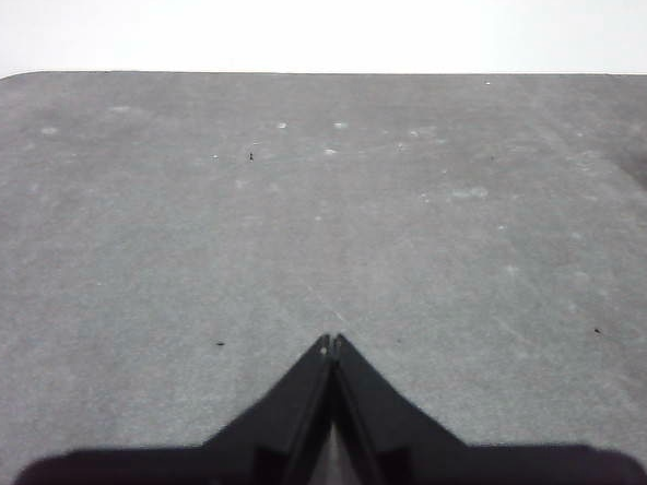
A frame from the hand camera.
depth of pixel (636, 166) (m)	0.472
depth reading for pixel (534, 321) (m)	0.292
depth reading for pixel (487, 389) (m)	0.251
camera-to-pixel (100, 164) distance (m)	0.450
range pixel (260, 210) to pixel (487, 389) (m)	0.218
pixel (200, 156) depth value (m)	0.469
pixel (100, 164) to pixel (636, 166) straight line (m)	0.499
